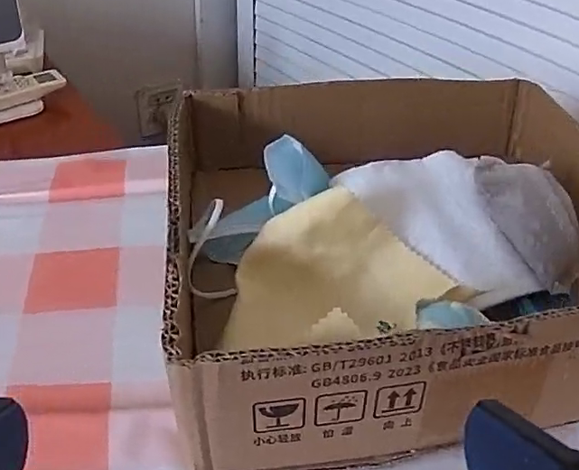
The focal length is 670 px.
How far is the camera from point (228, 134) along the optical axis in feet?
1.495

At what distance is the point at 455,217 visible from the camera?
34.4 centimetres

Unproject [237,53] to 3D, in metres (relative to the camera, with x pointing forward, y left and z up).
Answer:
(1.122, 0.088, 0.311)

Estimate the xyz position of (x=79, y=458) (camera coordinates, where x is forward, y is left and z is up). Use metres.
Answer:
(0.288, 0.096, -0.104)

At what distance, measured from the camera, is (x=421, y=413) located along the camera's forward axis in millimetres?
271

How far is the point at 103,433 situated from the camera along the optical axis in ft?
0.984

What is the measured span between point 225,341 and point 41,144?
438 mm

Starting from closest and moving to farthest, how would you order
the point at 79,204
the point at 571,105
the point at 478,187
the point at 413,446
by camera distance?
1. the point at 413,446
2. the point at 478,187
3. the point at 79,204
4. the point at 571,105

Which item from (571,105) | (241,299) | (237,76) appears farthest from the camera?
(237,76)

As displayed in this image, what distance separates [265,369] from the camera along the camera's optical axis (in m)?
0.239

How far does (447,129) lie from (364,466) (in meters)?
0.276

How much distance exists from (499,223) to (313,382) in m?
0.158

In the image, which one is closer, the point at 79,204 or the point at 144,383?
the point at 144,383

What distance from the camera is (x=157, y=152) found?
1.679 ft

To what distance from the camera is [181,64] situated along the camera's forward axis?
1.107m

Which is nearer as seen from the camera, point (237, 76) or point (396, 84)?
point (396, 84)

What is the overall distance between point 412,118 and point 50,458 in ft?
1.080

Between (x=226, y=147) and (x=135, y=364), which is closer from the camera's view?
(x=135, y=364)

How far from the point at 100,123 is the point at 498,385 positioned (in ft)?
1.795

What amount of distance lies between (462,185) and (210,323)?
157 millimetres

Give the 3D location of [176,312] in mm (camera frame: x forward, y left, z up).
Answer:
(256, 43, -30)

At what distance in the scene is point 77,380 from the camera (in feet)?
1.070

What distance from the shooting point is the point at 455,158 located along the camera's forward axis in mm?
382
